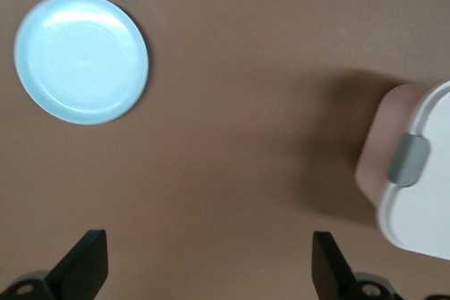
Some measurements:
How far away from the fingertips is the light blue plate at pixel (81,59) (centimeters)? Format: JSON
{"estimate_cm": 43.1}

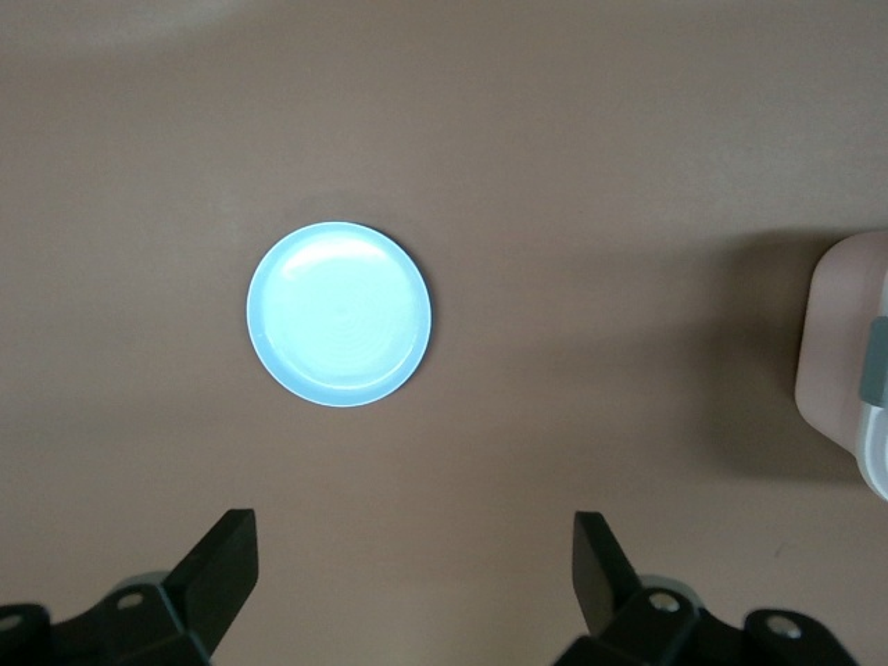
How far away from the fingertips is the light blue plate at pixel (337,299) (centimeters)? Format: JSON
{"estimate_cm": 40.5}

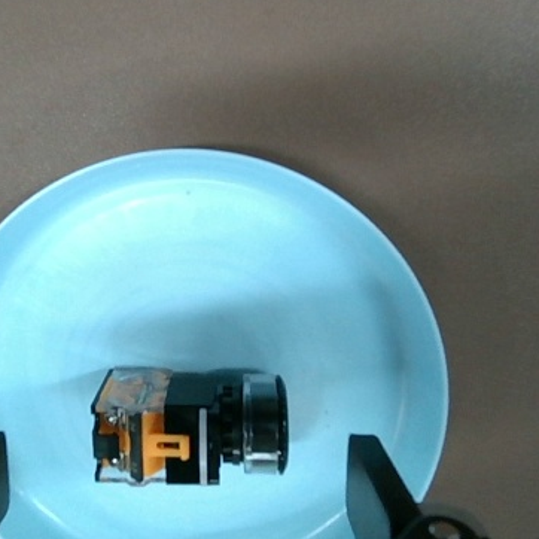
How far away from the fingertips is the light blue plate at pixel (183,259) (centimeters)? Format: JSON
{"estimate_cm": 7.3}

